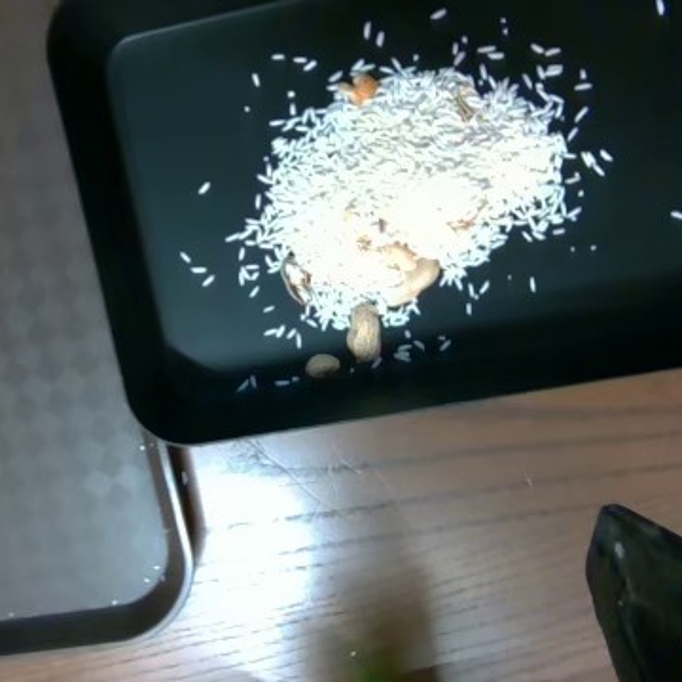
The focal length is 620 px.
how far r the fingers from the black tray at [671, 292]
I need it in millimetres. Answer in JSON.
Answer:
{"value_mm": 256}
